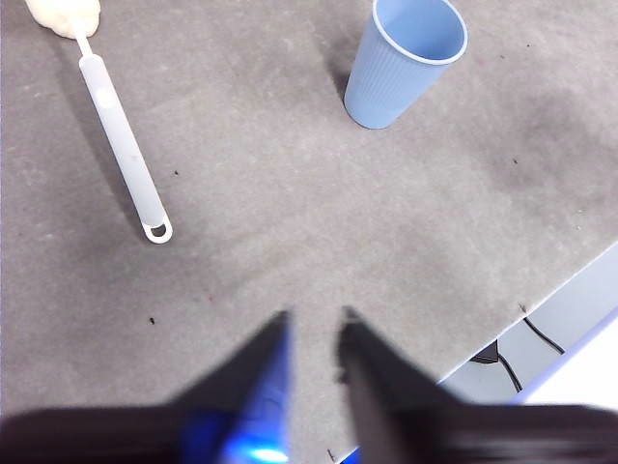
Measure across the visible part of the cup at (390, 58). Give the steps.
True span ≈ 7.1 cm
Edges: (358, 48), (440, 75)
Apparent span = √((440 - 358)² + (75 - 48)²) = 86 px
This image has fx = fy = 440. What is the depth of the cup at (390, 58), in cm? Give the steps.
Distance from the camera = focal length × true span / apparent span = 440 × 7.1 / 86 = 36.3 cm
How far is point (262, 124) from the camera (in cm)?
40.2
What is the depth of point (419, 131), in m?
0.45
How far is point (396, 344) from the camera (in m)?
0.36
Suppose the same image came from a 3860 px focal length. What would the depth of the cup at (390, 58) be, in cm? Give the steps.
Distance from the camera = focal length × true span / apparent span = 3860 × 7.1 / 86 = 318.7 cm
